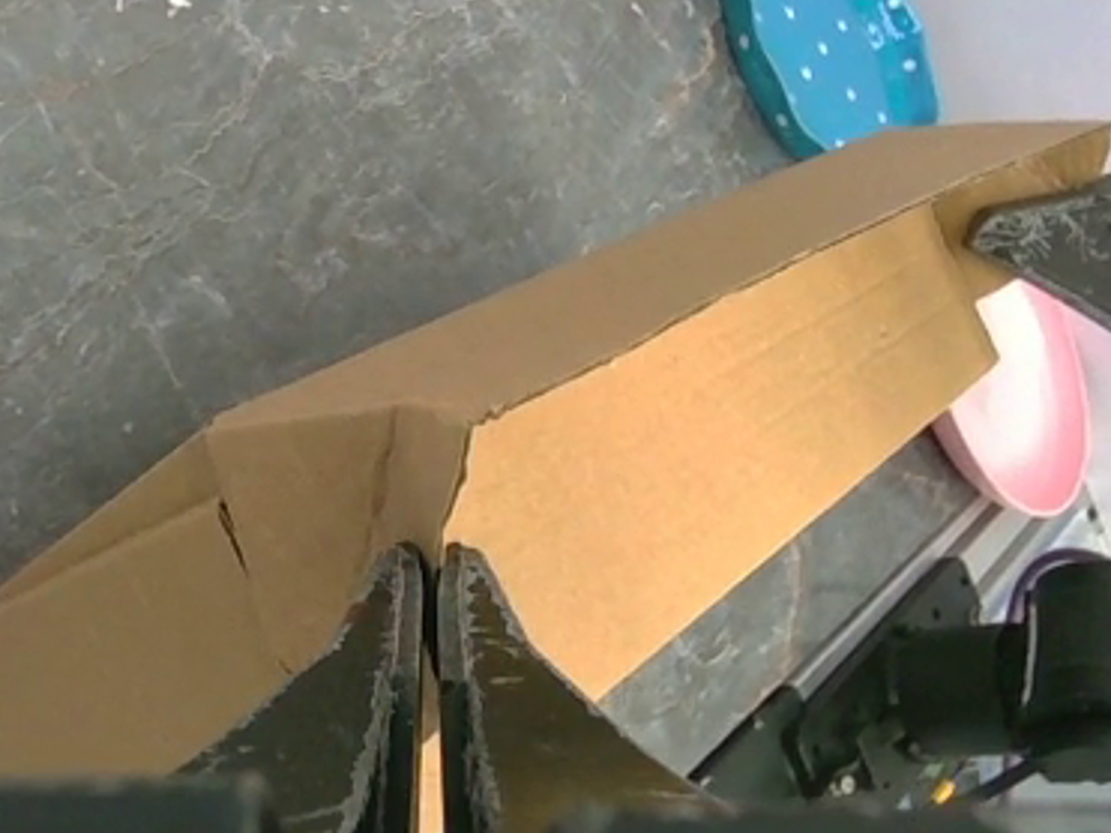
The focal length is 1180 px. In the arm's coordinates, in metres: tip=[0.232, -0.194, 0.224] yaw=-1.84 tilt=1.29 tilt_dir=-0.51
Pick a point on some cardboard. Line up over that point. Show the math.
Cardboard: at (645, 415)
Where the gripper would land: (208, 621)
Gap right in the picture ≈ 0.072 m
Gap up in the picture ≈ 0.042 m
Picture right, in the arm's axes = (cos(yaw), sin(yaw)) = (cos(-1.84), sin(-1.84)) = (-0.266, -0.964)
Picture up, in the arm's axes = (-sin(yaw), cos(yaw)) = (0.964, -0.266)
Move = gap right × picture right + gap up × picture up = 0.072 × (-0.266, -0.964) + 0.042 × (0.964, -0.266) = (0.021, -0.081) m
New position = tip + move = (0.232, -0.194) + (0.021, -0.081) = (0.253, -0.275) m
Length of the move = √(0.021² + (-0.081)²) = 0.084 m
Lined up already (within 0.02 m)? 0.084 ≥ 0.02, so no
